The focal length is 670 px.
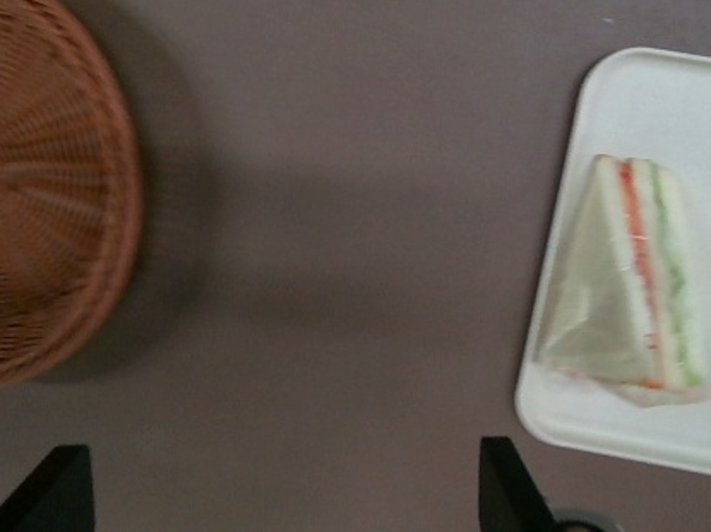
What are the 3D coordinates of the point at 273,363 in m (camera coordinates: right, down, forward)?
(-0.059, 0.070, 0.487)

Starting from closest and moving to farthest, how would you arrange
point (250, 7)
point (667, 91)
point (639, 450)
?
point (667, 91) < point (250, 7) < point (639, 450)

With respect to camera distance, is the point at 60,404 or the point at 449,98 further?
the point at 60,404

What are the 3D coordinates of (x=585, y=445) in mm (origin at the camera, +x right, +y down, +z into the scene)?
(158, 123, 459)

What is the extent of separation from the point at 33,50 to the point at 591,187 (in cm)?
38.1

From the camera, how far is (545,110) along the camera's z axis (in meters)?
0.414

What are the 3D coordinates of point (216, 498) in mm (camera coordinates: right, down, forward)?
(-105, 177, 522)

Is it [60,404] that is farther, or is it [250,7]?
[60,404]

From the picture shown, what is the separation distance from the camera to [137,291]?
0.489m

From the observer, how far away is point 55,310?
470 mm

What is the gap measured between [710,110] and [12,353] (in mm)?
482

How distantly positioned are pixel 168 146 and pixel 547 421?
323 mm

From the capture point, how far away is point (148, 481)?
1.734ft

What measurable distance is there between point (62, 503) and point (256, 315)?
0.346m

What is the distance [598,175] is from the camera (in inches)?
16.33

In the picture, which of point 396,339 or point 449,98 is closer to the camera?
point 449,98

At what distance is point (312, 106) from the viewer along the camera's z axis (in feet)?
1.433

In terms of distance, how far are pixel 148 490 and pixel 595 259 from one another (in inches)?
14.82

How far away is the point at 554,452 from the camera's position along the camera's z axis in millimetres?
470

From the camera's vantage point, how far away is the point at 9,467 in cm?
54.6

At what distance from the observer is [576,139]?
0.410m

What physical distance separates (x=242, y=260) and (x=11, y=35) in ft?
0.709

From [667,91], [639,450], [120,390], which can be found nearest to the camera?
[667,91]
